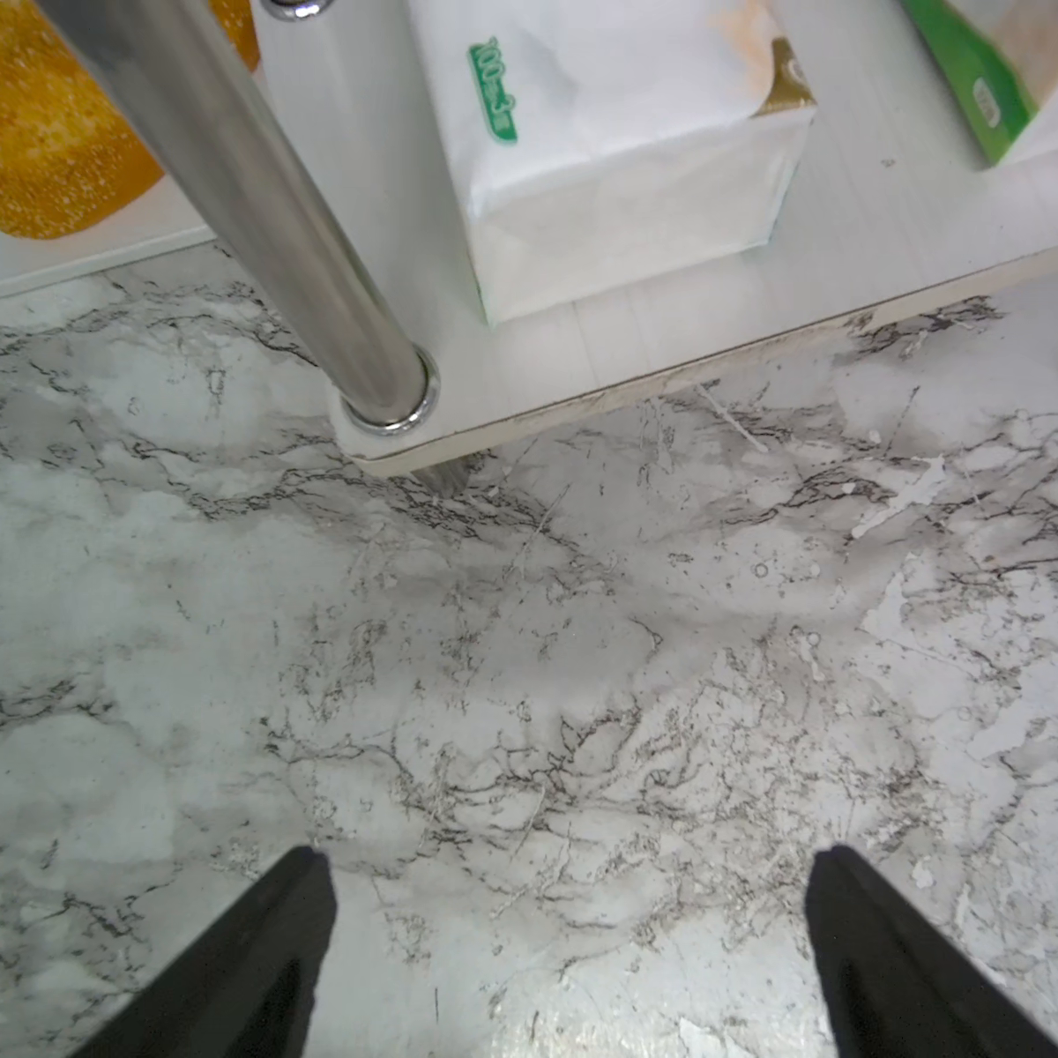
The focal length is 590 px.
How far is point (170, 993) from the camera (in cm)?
6.4
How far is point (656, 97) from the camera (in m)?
0.131
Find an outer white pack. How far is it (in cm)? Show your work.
Location: (624, 119)
Edge pixels: (448, 162), (801, 73)
Size in the image = √((801 - 448)² + (162 - 73)²) = 364 px
Real size ≈ 8.1 cm
Depth = focal length · real size / size in the image = 590 · 8.1 / 364 = 13.1 cm
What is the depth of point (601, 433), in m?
0.242
